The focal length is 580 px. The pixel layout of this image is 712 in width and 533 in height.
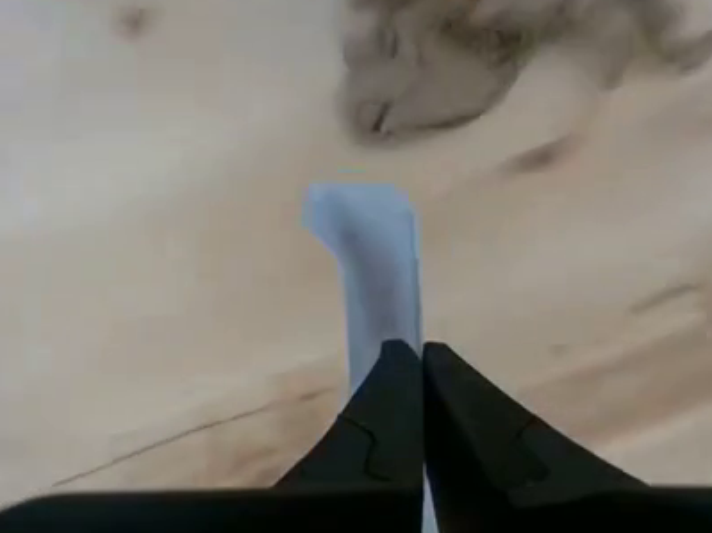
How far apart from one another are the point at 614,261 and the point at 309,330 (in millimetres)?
121

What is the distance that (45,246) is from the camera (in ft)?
0.676

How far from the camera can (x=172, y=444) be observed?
22.6 centimetres

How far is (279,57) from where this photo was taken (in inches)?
7.78

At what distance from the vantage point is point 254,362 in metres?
0.221

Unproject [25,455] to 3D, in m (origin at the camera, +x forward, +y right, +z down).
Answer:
(0.223, -0.127, 0.073)

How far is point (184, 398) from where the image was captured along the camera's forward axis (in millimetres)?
222

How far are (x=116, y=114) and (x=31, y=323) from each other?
0.082 m

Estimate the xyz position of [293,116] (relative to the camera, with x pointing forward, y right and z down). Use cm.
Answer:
(20.2, -2.2, -5.2)

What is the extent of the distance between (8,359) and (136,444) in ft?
0.185

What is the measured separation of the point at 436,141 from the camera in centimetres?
20.8

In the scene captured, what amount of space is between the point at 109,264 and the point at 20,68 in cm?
7.1

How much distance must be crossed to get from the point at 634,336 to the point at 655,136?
79mm

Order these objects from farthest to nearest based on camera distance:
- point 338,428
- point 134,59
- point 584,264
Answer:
1. point 584,264
2. point 134,59
3. point 338,428

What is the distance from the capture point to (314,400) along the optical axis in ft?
0.742

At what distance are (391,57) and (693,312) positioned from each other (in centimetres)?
15.7

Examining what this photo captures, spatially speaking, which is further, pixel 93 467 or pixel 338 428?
pixel 93 467

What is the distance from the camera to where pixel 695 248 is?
0.734ft

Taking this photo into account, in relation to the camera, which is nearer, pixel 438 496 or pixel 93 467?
pixel 438 496

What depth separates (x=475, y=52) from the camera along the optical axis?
20.1 cm

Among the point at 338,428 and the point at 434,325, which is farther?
the point at 434,325

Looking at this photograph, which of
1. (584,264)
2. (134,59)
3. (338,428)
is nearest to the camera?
(338,428)

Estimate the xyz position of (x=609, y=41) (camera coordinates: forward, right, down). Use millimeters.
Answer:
(204, 91, -80)
